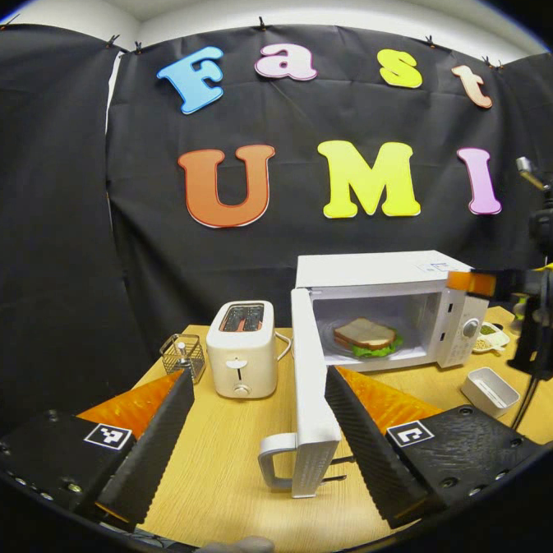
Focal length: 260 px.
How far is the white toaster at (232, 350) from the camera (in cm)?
44.2
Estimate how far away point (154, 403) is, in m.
0.098
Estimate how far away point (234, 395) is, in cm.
43.8
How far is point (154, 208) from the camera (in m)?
0.764
